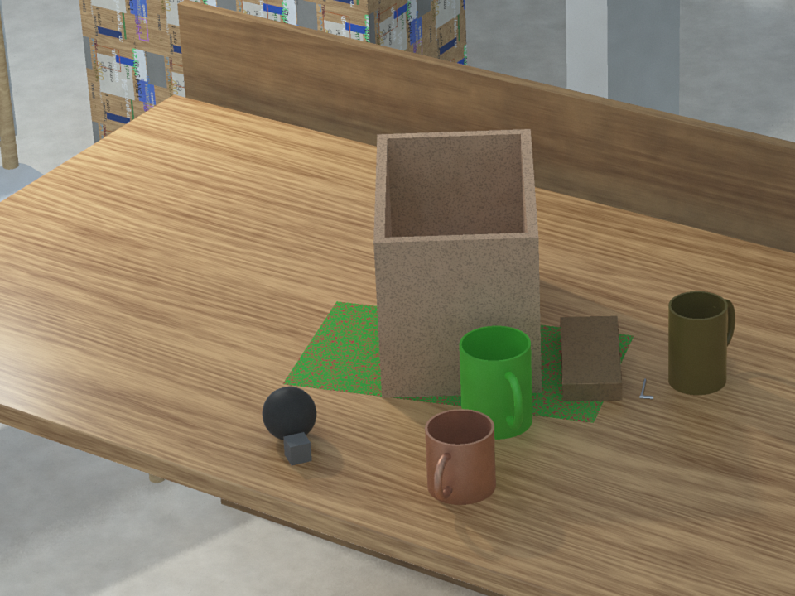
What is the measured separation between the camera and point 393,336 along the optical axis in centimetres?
349.7

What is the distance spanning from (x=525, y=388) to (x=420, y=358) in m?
0.156

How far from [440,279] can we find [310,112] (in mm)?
868

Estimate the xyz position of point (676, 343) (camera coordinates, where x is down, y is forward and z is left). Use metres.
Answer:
(0.056, 3.493, -0.345)

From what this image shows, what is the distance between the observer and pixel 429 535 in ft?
10.724

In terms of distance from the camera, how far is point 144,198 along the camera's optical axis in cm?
404.9

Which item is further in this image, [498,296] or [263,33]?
[263,33]

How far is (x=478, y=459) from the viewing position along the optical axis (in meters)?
3.298

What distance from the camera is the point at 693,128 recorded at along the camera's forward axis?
12.726ft

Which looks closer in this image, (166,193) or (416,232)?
(416,232)

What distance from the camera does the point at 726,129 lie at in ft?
12.671

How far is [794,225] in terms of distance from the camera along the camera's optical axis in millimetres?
3854

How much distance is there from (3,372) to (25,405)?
90 mm

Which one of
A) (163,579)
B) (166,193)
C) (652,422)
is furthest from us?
(163,579)

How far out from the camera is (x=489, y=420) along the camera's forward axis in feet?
10.920

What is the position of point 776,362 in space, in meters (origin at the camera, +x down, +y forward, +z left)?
(0.082, 3.574, -0.478)

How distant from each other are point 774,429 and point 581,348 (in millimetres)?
280
